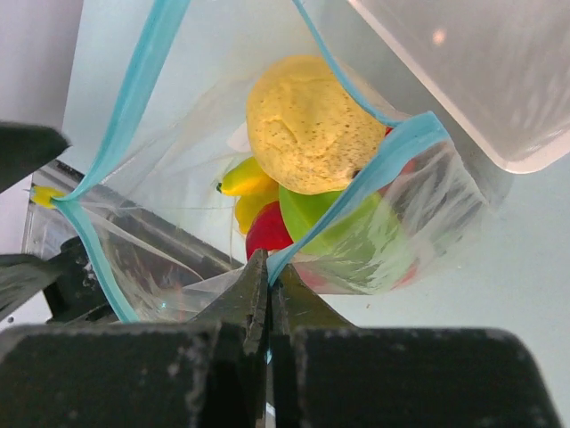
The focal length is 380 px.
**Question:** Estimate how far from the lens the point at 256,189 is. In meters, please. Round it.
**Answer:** The point at 256,189 sits about 0.28 meters away.

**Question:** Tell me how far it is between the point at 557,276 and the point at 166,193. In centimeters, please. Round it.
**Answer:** Roughly 41 centimeters.

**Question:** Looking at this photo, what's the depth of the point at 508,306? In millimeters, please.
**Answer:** Close to 315 millimeters.

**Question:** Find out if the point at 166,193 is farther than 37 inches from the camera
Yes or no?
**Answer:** no

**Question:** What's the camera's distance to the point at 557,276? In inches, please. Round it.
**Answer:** It's roughly 12 inches from the lens.

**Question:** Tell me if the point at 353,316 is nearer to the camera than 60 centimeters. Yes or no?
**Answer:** yes

